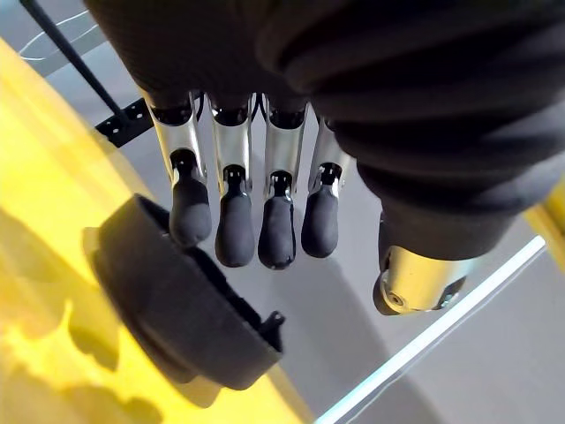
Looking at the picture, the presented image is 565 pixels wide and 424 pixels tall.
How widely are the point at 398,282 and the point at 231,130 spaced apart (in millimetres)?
99

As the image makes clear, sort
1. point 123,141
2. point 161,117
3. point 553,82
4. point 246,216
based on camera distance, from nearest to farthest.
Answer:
1. point 553,82
2. point 161,117
3. point 246,216
4. point 123,141

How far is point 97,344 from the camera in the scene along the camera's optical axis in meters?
0.14

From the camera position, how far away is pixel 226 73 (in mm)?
74

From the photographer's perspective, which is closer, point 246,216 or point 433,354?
point 246,216

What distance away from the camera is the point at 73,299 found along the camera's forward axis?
0.14 meters

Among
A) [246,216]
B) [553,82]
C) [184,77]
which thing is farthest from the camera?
[246,216]

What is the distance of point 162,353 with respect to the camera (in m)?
0.16

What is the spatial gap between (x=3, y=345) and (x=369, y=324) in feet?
2.14

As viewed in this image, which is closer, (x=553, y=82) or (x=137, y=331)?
(x=553, y=82)

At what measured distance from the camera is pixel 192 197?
0.12m

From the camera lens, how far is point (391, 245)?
102mm

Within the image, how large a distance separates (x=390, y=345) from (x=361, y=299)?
122 millimetres

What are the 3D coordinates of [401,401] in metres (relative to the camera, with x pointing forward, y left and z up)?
(0.608, -0.258, -0.411)

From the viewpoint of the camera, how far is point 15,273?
4.77 inches

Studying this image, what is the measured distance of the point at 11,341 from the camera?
0.10m

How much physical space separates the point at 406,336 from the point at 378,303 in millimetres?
588

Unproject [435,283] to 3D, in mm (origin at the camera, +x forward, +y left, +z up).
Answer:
(100, -55, -23)

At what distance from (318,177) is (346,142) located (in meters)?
0.08

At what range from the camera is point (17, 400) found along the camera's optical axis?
0.09 meters

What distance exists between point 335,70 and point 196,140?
0.283 feet

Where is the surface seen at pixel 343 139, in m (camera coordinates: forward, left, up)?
(0.065, -0.013, 0.020)

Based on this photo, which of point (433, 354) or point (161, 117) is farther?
point (433, 354)
